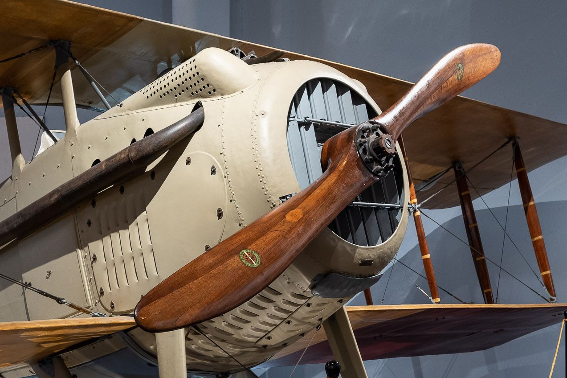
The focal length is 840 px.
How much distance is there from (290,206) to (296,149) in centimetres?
37

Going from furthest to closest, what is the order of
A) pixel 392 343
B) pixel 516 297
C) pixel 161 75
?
pixel 516 297 > pixel 392 343 > pixel 161 75

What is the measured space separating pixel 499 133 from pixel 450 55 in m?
3.00

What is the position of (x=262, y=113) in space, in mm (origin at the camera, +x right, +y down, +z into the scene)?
(-82, -272, 3115)

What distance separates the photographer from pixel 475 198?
8.18m

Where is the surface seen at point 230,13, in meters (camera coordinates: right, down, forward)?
(-0.55, -1.76, 8.69)

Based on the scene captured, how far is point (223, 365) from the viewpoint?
12.3 ft

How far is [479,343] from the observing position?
6.70 meters

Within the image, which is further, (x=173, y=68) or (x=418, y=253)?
(x=418, y=253)

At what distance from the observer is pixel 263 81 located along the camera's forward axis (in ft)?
10.6

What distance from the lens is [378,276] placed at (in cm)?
319

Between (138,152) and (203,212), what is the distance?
0.36m

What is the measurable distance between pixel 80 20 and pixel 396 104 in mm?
1551

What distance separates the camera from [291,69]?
3.28m

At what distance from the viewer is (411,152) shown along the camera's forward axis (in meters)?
6.25

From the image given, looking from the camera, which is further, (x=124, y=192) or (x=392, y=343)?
(x=392, y=343)

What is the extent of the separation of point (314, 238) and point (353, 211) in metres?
0.31

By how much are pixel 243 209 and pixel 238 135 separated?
0.91ft

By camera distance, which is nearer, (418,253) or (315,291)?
(315,291)

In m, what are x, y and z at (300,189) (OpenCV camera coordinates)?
(0.06, 0.01, 3.07)

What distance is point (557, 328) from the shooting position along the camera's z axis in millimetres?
8156

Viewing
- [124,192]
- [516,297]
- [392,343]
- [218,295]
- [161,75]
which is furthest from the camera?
[516,297]

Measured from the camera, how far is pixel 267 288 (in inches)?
125
